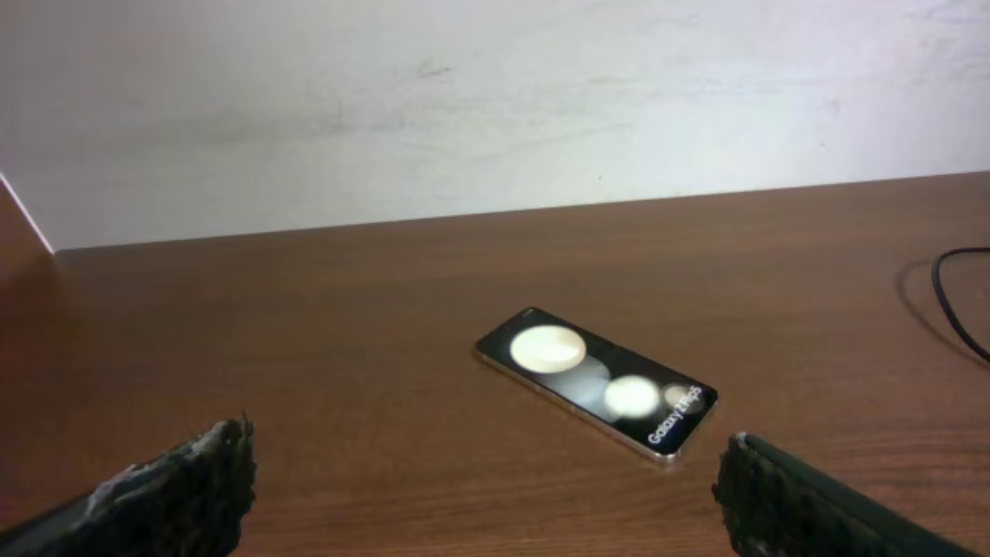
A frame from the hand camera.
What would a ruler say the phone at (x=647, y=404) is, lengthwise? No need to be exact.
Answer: Approximately 17 cm
